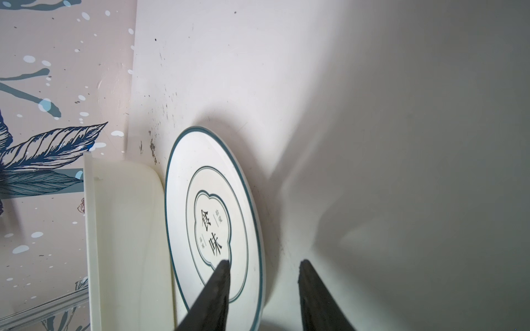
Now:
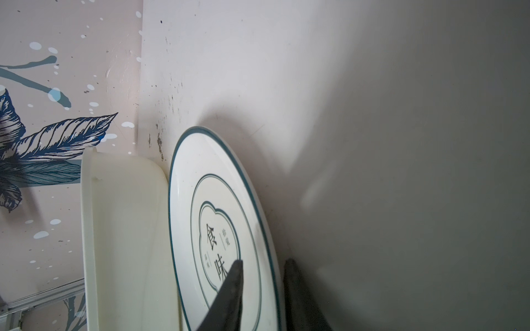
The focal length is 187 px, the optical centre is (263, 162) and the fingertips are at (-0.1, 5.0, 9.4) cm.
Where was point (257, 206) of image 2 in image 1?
[246, 185]
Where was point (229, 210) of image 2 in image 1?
[221, 194]
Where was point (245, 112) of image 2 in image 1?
[233, 114]
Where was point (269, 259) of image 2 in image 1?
[254, 223]
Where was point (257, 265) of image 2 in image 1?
[244, 230]
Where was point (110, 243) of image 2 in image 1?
[111, 237]
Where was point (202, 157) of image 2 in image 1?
[197, 152]
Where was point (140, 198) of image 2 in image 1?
[138, 196]
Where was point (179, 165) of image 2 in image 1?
[175, 162]
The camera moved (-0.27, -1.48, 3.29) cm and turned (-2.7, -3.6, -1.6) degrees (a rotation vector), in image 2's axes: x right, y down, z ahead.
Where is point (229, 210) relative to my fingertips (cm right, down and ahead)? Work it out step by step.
Same point in image 1: (221, 194)
Lens distortion: small
Without the rotation = (221, 194) rotated by (2.7, 3.6, 1.6) degrees = (233, 184)
Shift in y = 184 - 210 = -26 px
Pixels from centre = 184 - 162 = 22 px
Depth = (focal length · move down - pixels from centre · move ahead) / shift = (187 · (-1.48) - 22 · 3.29) / (-26) = (-276.76 - 72.38) / (-26) = -349.14 / (-26) = 13.4 cm
Right of the camera ≈ -2.5 cm
Down from the camera ≈ 3.2 cm
From the fingertips = (right, down, depth) - fingertips = (-2.5, 3.2, 13.4) - (-0.1, 5.0, 9.4) = (-2.4, -1.8, 4.0) cm
Between the fingers? no
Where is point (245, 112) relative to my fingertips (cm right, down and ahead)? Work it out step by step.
Same point in image 1: (233, 114)
Lens distortion: small
Without the rotation = (233, 114) rotated by (2.7, 3.6, 1.6) degrees = (246, 104)
Shift in y = 104 - 112 = -8 px, too small to triangulate
Depth by eye ≈ 11.8 cm
Right of the camera ≈ -1.2 cm
Down from the camera ≈ -3.0 cm
From the fingertips = (right, down, depth) - fingertips = (-1.2, -3.0, 11.8) - (-0.1, 5.0, 9.4) = (-1.1, -8.0, 2.4) cm
Between the fingers? no
